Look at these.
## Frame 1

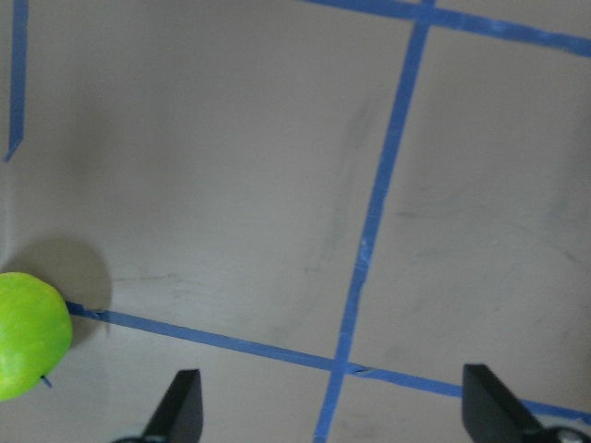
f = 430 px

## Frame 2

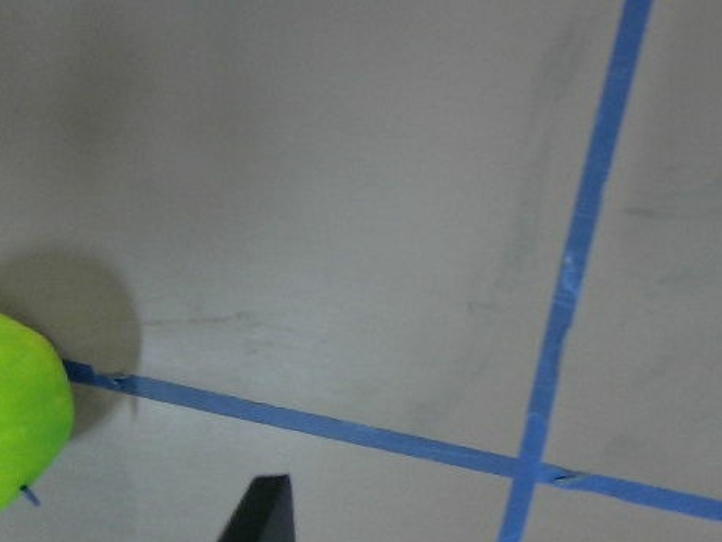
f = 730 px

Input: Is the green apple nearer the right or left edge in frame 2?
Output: left
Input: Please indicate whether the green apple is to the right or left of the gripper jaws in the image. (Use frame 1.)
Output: left
